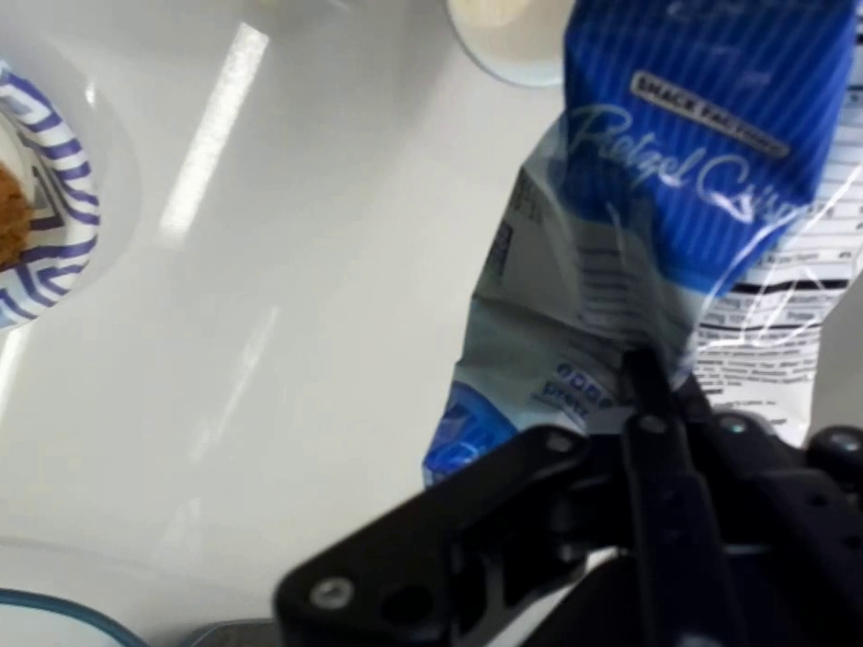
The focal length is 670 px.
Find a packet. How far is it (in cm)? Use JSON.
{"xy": [693, 217], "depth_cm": 12.2}
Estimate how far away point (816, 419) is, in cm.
44.9
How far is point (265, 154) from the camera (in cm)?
35.2
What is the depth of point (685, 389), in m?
0.147
